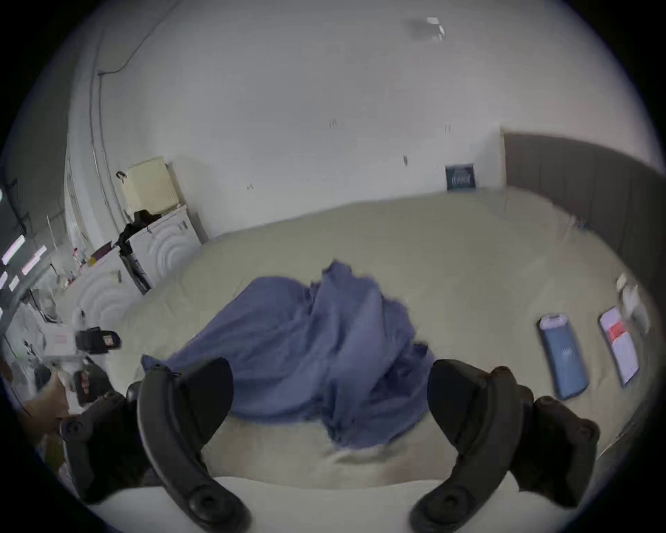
Q1. Which of pixel x=433, y=221 and pixel x=489, y=302 is the camera farther from? Reply in plain English.
A1. I'd go with pixel x=433, y=221.

Q2. Estimate how far from the lens pixel x=480, y=292 is. Roughly is fine. Reply in plain English.
A2. Roughly 0.30 m.

Q3. Estimate how far from the lens pixel x=353, y=143 is. Roughly is fine. Reply in plain English.
A3. The camera is 0.94 m from pixel x=353, y=143.

Q4. Judging from the image, how far is pixel x=381, y=216 from pixel x=480, y=292? Roughly is fine. Reply in plain English.
A4. Around 0.55 m, point to point.

Q5. i need the depth for pixel x=282, y=186
Roughly is fine. Reply in plain English.
A5. That's 1.15 m.

Q6. Does the camera see pixel x=381, y=216 from a shorter distance than pixel x=178, y=181? (yes/no)
A6. Yes.

